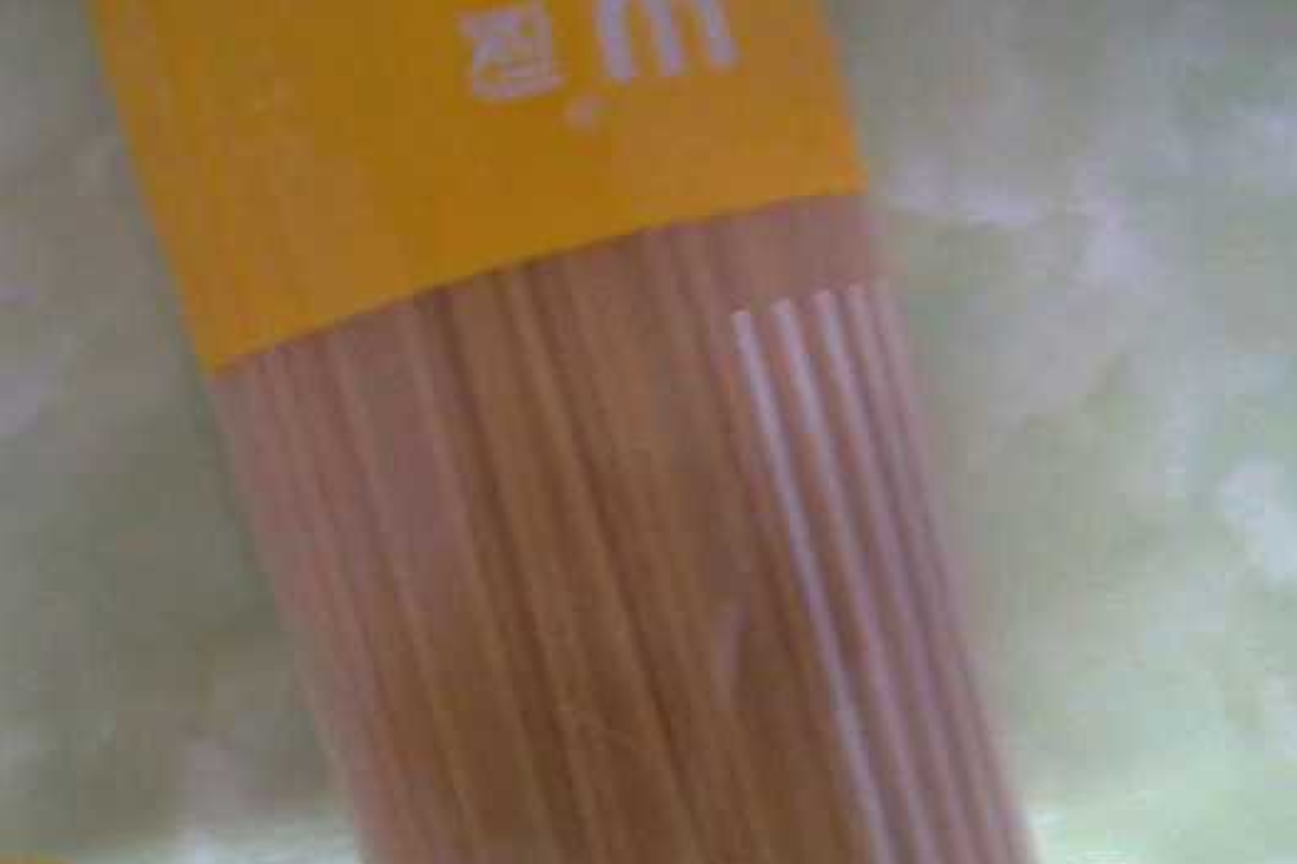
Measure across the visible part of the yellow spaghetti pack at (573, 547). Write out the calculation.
Physical size ~ 7.7 cm
Edges: (287, 619), (921, 461)
Apparent size = sqrt((921 - 287)**2 + (619 - 461)**2) = 653 px
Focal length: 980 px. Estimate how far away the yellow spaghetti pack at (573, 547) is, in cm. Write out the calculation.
Depth = focal length * physical size / apparent size = 980 * 7.7 / 653 = 11.6 cm
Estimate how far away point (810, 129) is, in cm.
11.0
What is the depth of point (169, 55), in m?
0.104
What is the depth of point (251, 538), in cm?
12.7
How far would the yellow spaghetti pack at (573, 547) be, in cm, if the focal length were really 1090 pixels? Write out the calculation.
Depth = focal length * physical size / apparent size = 1090 * 7.7 / 653 = 12.9 cm
